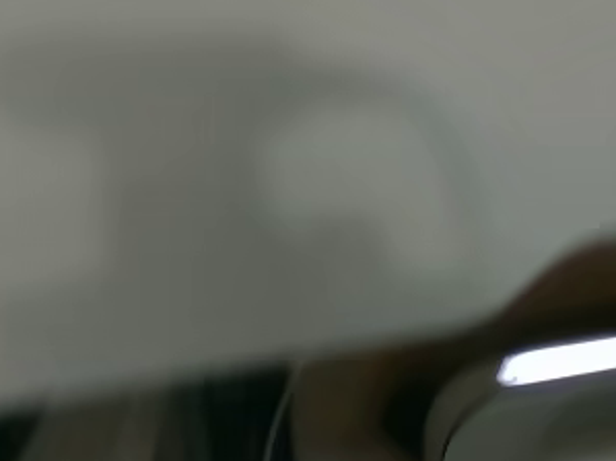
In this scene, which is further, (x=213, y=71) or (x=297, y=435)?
(x=297, y=435)

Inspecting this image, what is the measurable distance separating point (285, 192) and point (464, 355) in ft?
3.18

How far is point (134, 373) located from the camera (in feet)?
1.46

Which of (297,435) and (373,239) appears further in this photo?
(297,435)

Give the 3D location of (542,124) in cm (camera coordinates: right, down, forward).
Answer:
(8.2, -3.7, 43.9)

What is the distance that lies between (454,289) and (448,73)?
0.07 m

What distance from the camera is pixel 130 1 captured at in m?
0.43

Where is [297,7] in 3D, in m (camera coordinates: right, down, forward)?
(-0.003, -0.074, 0.430)

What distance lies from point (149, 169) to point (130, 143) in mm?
11

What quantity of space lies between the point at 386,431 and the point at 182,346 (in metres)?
0.97

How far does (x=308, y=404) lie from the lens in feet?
4.50

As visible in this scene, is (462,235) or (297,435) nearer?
(462,235)

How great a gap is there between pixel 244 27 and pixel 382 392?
0.98m

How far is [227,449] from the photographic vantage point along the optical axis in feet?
4.51

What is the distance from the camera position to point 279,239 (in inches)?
17.30

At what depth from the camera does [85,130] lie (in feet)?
1.42

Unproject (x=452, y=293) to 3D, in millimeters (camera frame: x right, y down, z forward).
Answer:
(51, 22, 445)

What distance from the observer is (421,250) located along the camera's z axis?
0.44 meters

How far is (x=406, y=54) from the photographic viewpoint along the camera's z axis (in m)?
0.43

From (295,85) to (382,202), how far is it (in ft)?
0.16

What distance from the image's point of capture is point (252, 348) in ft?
1.46
